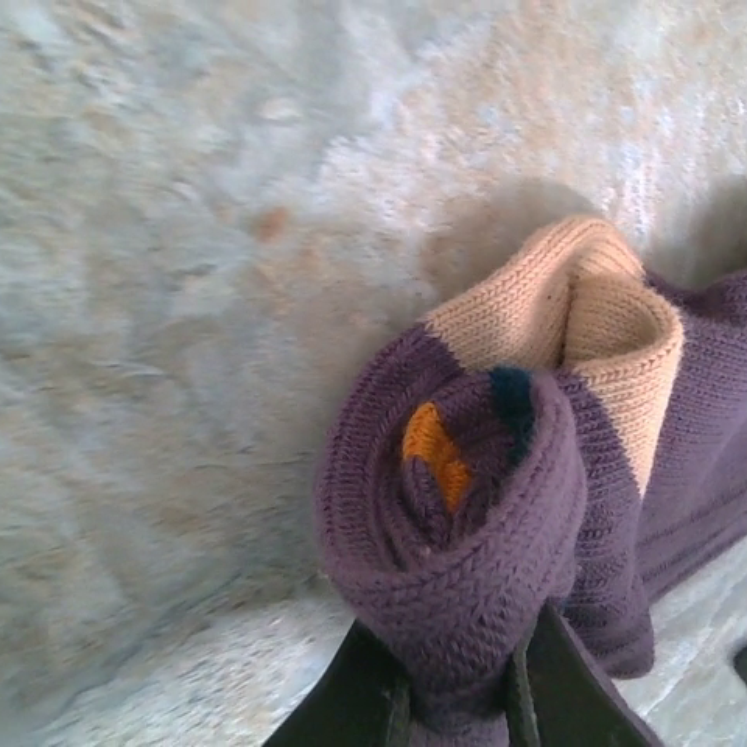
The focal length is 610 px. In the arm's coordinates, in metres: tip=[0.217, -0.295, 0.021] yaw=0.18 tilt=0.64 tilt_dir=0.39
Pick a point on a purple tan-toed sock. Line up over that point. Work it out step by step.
Purple tan-toed sock: pixel (587, 424)
Spot straight below the gripper: (402, 540)
Error right in the image ≈ 0.018 m
Error up in the image ≈ 0.026 m
Image right, in the arm's axes = (cos(yaw), sin(yaw)) = (cos(0.18), sin(0.18)) = (0.984, 0.179)
Image up, in the arm's axes = (-sin(yaw), cos(yaw)) = (-0.179, 0.984)
Move = error right * image right + error up * image up = 0.018 * (0.984, 0.179) + 0.026 * (-0.179, 0.984) = (0.013, 0.029) m
New position = tip + move = (0.217, -0.295) + (0.013, 0.029) = (0.230, -0.266) m
Length of the move = sqrt(0.013^2 + 0.029^2) = 0.032 m
Lined up already (within 0.02 m)? 0.032 >= 0.02, so no
